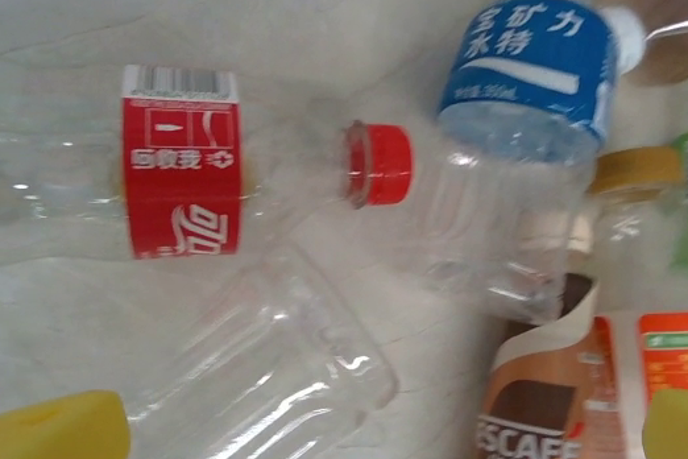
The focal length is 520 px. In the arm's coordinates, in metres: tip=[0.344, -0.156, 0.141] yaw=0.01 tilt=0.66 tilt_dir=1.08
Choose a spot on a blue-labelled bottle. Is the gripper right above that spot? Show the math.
Blue-labelled bottle: at (542, 58)
Where the gripper would land: (278, 344)
Offset right in the picture ≈ 0.083 m
Offset up in the picture ≈ 0.103 m
Picture right, in the arm's axes = (cos(yaw), sin(yaw)) = (cos(0.01), sin(0.01)) = (1.000, 0.010)
Picture up, in the arm's axes = (-sin(yaw), cos(yaw)) = (-0.010, 1.000)
Move = offset right * picture right + offset up * picture up = 0.083 * (1.000, 0.010) + 0.103 * (-0.010, 1.000) = (0.082, 0.104) m
Goal = tip + move = (0.344, -0.156) + (0.082, 0.104) = (0.426, -0.052) m
Distance to move = sqrt(0.082^2 + 0.104^2) = 0.132 m
Lined up (within 0.02 m)? 0.132 >= 0.02, so no
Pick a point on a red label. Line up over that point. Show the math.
Red label: at (182, 161)
Where the gripper would land: (278, 344)
Offset right in the picture ≈ -0.036 m
Offset up in the picture ≈ 0.057 m
Picture right, in the arm's axes = (cos(yaw), sin(yaw)) = (cos(0.01), sin(0.01)) = (1.000, 0.010)
Picture up, in the arm's axes = (-sin(yaw), cos(yaw)) = (-0.010, 1.000)
Move = offset right * picture right + offset up * picture up = -0.036 * (1.000, 0.010) + 0.057 * (-0.010, 1.000) = (-0.037, 0.057) m
Goal = tip + move = (0.344, -0.156) + (-0.037, 0.057) = (0.307, -0.099) m
Distance to move = sqrt((-0.037)^2 + 0.057^2) = 0.068 m
Lined up before the move (within 0.02 m)? 0.068 >= 0.02, so no
